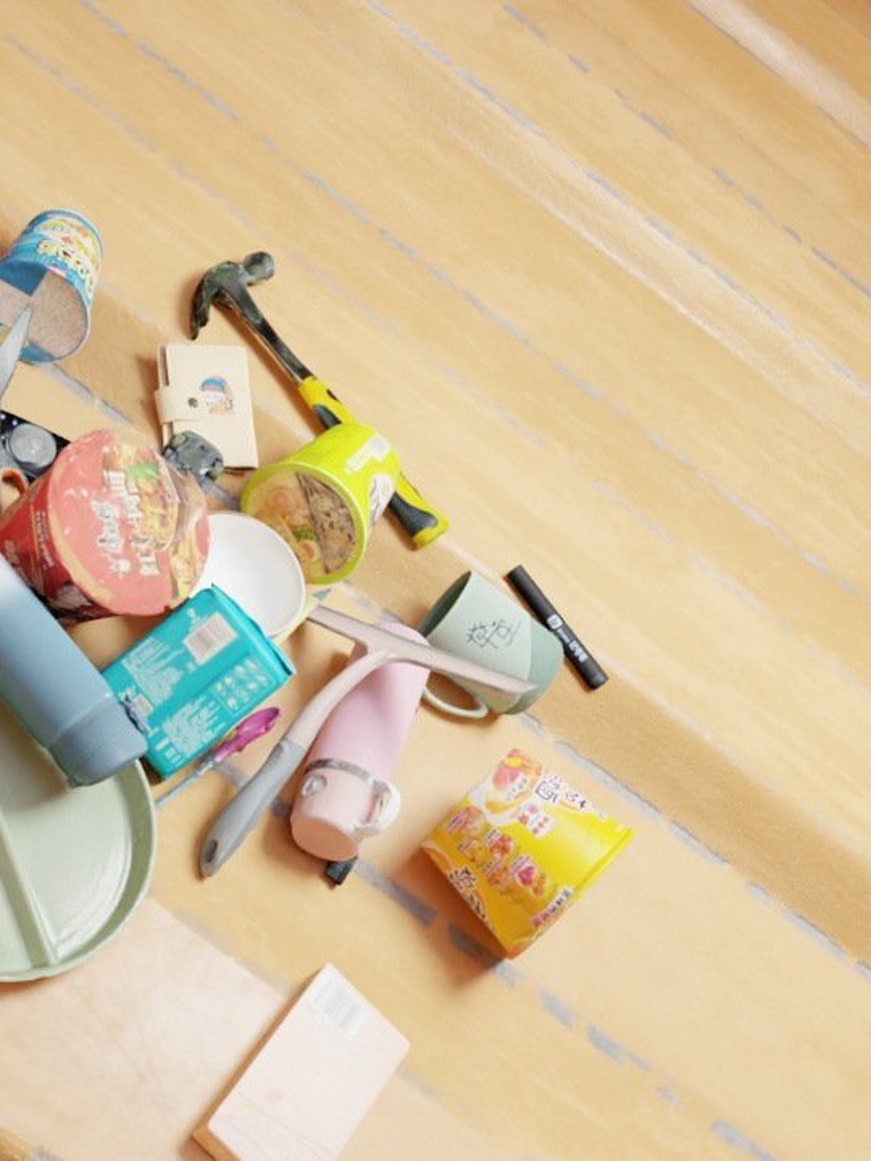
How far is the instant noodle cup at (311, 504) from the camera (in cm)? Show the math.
Opposite edges: (284, 541), (391, 445)
Actual size across the line of sight ≈ 12.1 cm
Size in the image = √((391 − 284)² + (541 − 445)²) = 144 px
Focal length ≈ 1480 px
Depth = focal length × actual size / size in the image = 1480 × 12.1 / 144 = 124.4 cm
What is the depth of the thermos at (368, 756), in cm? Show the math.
Opposite edges: (391, 662), (329, 871)
Actual size across the line of sight ≈ 16.7 cm
Size in the image = √((391 − 329)² + (871 − 662)²) = 218 px
Depth = focal length × actual size / size in the image = 1480 × 16.7 / 218 = 113.4 cm
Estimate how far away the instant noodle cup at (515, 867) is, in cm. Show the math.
Opposite edges: (628, 828), (503, 956)
Actual size across the line of sight ≈ 13.6 cm
Size in the image = √((628 − 503)² + (956 − 828)²) = 179 px
Depth = focal length × actual size / size in the image = 1480 × 13.6 / 179 = 112.4 cm
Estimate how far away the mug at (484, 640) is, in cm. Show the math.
Opposite edges: (428, 610), (538, 698)
Actual size across the line of sight ≈ 11.8 cm
Size in the image = √((538 − 428)² + (698 − 610)²) = 141 px
Depth = focal length × actual size / size in the image = 1480 × 11.8 / 141 = 123.9 cm
